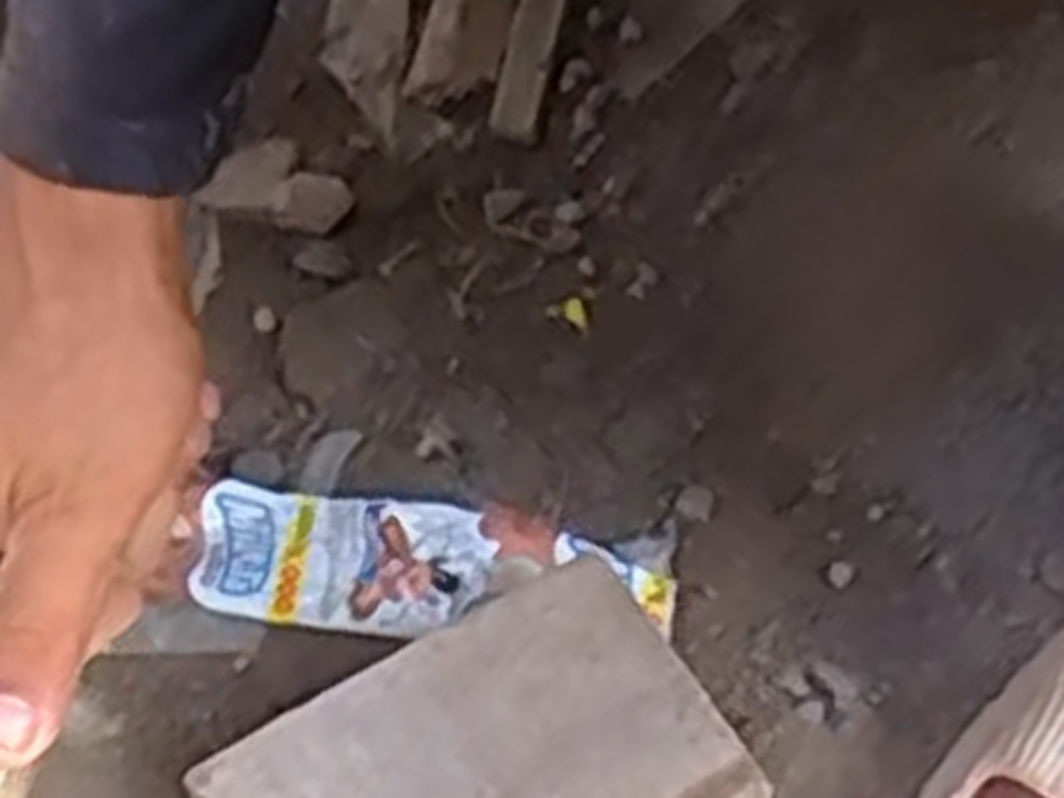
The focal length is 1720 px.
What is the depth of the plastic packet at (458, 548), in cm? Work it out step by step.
Edges: (191, 545), (677, 600)
Physical size: about 16.8 cm
Apparent size = sqrt((677 - 191)^2 + (600 - 545)^2) = 489 px
Distance = focal length * physical size / apparent size = 1720 * 16.8 / 489 = 59.1 cm
